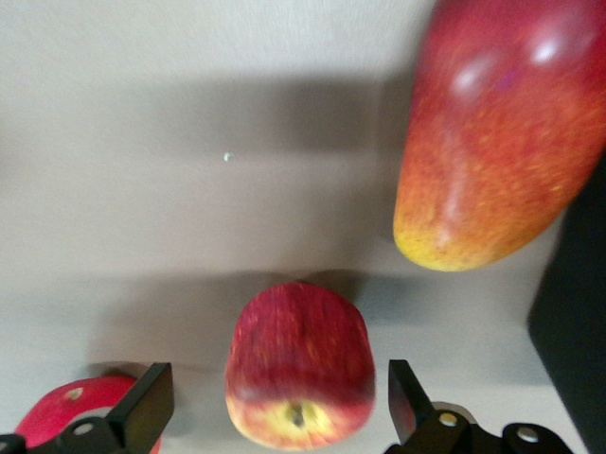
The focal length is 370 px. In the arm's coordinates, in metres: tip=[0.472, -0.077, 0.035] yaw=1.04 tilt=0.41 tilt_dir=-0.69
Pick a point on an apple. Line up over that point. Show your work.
Apple: at (299, 371)
Going straight down, the gripper lands at: (282, 369)
Error right in the image ≈ 0.009 m
Error up in the image ≈ 0.020 m
Image right, in the arm's axes = (cos(yaw), sin(yaw)) = (cos(1.04), sin(1.04)) = (0.506, 0.862)
Image up, in the arm's axes = (-sin(yaw), cos(yaw)) = (-0.862, 0.506)
Move = error right * image right + error up * image up = 0.009 * (0.506, 0.862) + 0.020 * (-0.862, 0.506) = (-0.013, 0.018) m
New position = tip + move = (0.472, -0.077) + (-0.013, 0.018) = (0.459, -0.059) m
Distance to move = sqrt((-0.013)^2 + 0.018^2) = 0.022 m
Lined up already (within 0.02 m)? 0.022 >= 0.02, so no
